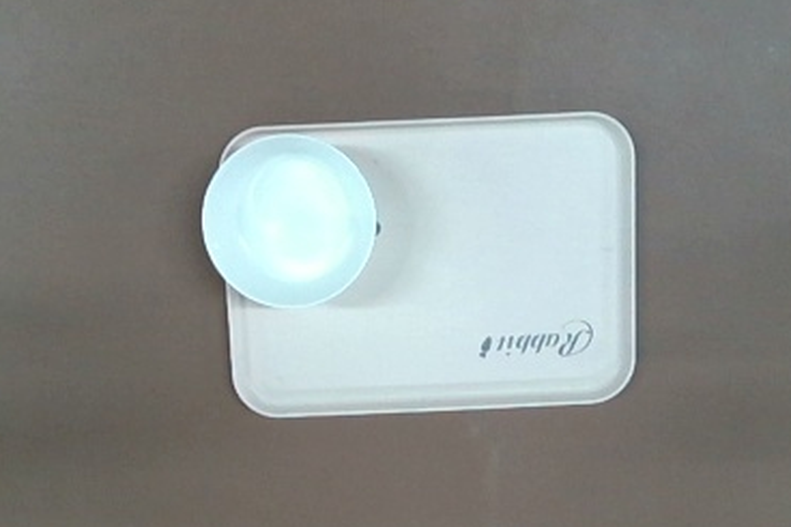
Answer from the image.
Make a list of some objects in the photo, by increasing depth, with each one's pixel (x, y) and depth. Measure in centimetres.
light blue bowl: [289, 220]; 60.4 cm
white rectangular tray: [499, 272]; 62.8 cm

